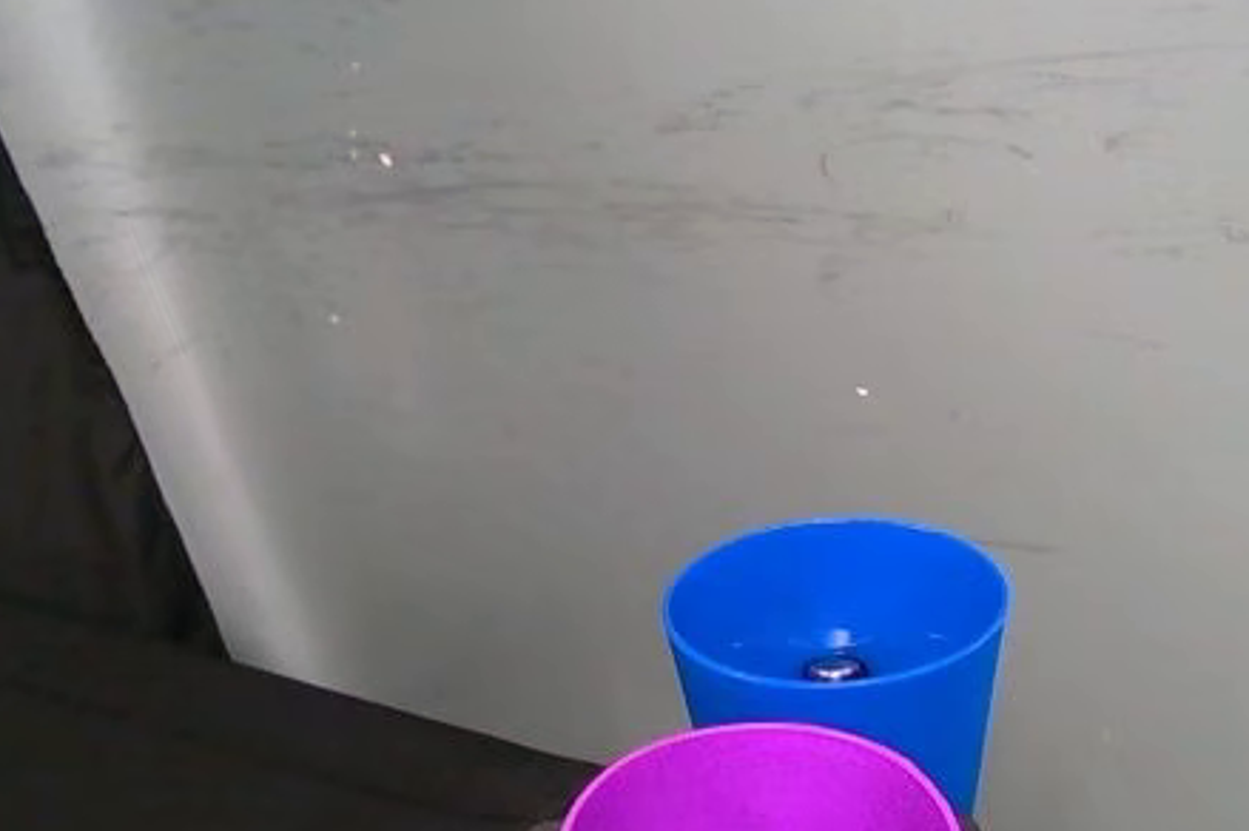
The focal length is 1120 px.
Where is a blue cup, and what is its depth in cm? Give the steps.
Position in the image: (860, 624)
Endpoints: (674, 581), (991, 684)
Span in pixels = sqrt((991 - 674)^2 + (684 - 581)^2) = 333 px
Real span ≈ 6.3 cm
Distance from the camera = focal length * real span / span in pixels = 1120 * 6.3 / 333 = 21.2 cm
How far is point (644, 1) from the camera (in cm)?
60.8
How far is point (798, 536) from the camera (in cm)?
22.9
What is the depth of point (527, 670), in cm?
92.6
